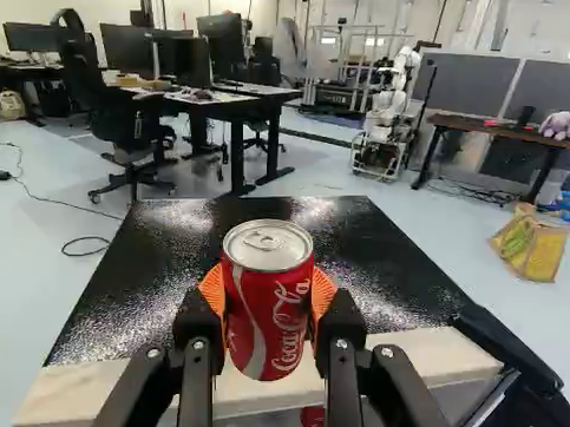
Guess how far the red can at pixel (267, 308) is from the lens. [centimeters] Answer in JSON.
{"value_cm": 16.4}

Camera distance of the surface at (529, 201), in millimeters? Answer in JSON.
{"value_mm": 2583}

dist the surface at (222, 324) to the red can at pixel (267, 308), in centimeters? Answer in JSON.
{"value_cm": 3.6}

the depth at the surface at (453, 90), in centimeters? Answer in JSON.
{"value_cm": 297.8}

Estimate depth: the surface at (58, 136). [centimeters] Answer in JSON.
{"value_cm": 354.8}

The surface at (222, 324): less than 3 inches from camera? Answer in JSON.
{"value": false}

